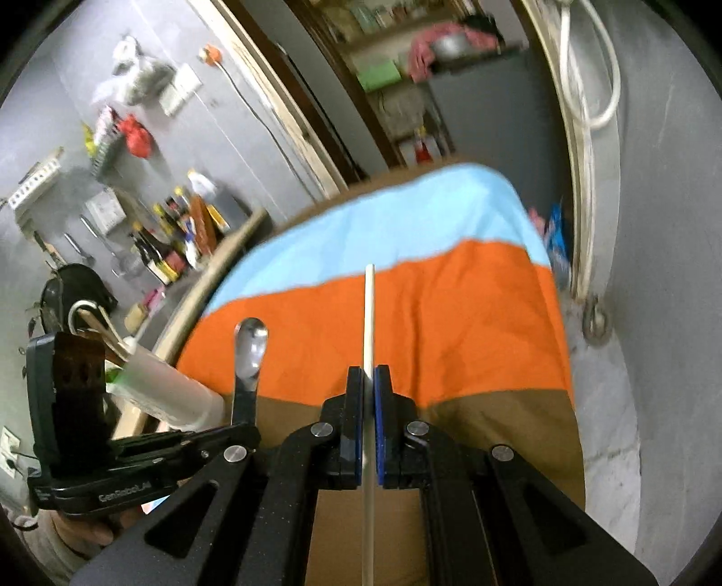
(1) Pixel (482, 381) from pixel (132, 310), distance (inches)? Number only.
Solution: 41.8
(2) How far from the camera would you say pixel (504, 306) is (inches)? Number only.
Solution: 7.9
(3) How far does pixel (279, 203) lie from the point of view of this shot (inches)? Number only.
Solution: 31.5
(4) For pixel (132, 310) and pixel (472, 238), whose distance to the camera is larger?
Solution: pixel (132, 310)
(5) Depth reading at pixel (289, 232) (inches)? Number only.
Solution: 18.4
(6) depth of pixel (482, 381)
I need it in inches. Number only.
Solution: 6.8
